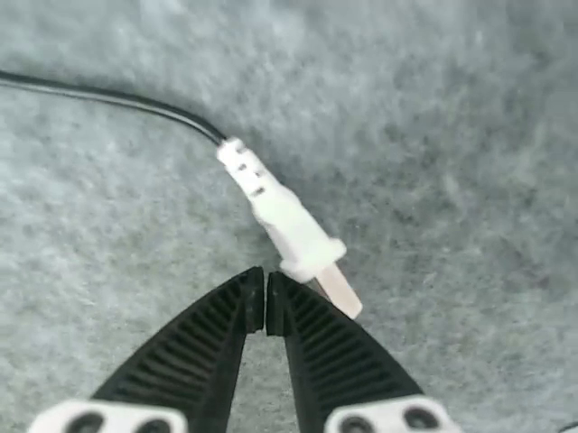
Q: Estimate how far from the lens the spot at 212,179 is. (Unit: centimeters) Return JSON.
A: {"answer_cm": 11.2}
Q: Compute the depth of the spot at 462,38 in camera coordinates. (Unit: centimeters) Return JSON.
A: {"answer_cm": 9.5}
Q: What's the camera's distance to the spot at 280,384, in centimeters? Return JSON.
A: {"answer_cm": 14.6}
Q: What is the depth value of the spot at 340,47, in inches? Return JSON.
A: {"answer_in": 3.8}
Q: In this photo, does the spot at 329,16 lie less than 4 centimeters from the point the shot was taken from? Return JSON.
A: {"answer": false}
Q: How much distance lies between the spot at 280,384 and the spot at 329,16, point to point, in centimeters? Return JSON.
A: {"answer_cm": 11.9}
